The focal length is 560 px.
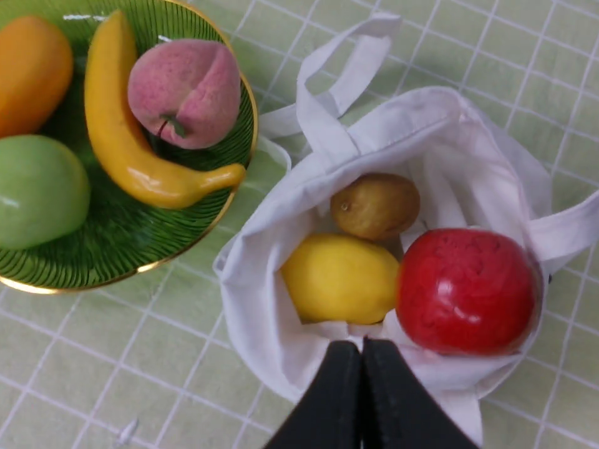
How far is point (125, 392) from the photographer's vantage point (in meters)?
0.399

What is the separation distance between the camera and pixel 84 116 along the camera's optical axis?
18.19 inches

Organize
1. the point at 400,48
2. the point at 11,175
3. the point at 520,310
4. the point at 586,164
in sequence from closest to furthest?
the point at 520,310
the point at 11,175
the point at 586,164
the point at 400,48

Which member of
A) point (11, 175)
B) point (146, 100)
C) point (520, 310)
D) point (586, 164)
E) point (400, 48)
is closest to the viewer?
point (520, 310)

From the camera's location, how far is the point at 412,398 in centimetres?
8.8

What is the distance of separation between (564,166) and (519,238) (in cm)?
16.5

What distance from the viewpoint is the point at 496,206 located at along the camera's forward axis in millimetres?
384

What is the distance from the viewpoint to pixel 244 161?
418mm

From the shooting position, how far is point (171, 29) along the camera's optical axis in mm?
465

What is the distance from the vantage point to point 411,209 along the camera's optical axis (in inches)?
14.63

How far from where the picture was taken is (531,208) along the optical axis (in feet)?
1.051

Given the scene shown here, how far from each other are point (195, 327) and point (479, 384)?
0.659ft

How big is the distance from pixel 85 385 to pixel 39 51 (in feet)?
0.784

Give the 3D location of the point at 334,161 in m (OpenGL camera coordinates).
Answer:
(0.021, 0.038, -0.344)

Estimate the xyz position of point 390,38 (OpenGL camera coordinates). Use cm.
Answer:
(6.8, 14.0, -42.4)

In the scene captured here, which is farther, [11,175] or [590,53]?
[590,53]

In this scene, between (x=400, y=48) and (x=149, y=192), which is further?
(x=400, y=48)

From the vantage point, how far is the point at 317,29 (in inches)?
19.47

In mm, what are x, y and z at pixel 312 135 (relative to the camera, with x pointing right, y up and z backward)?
(9, 57, -364)

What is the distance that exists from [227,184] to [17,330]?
0.585 ft

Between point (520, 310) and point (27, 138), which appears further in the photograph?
point (27, 138)

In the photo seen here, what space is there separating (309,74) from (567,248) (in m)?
0.188

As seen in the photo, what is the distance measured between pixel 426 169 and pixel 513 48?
0.175 m
